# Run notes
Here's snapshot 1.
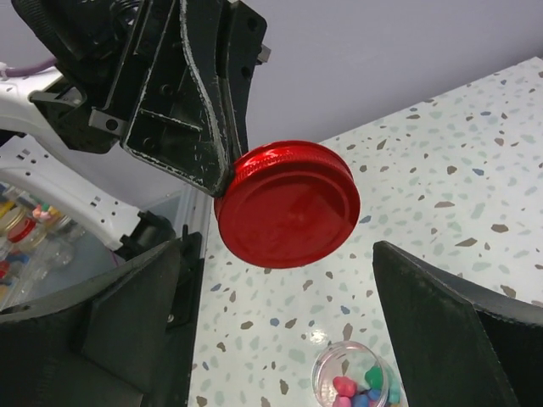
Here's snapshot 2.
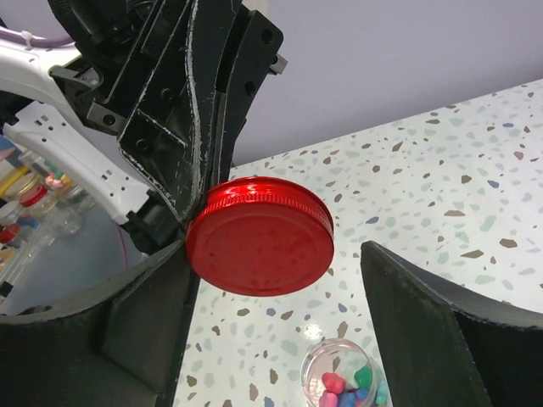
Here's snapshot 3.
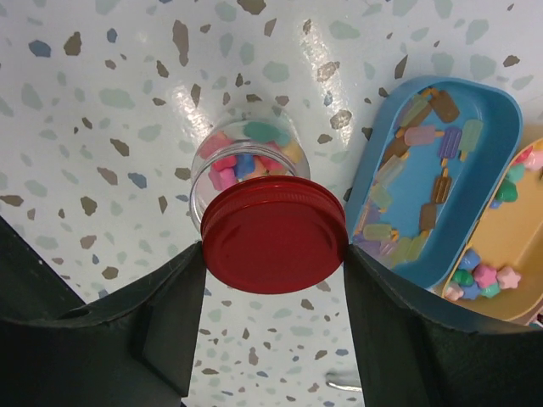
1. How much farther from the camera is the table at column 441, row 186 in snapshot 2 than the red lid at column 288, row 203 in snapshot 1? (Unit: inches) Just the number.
15.3
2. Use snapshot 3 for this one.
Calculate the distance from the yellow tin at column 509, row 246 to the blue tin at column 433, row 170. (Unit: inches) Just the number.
5.0
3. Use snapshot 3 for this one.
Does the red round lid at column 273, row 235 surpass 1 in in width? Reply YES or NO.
YES
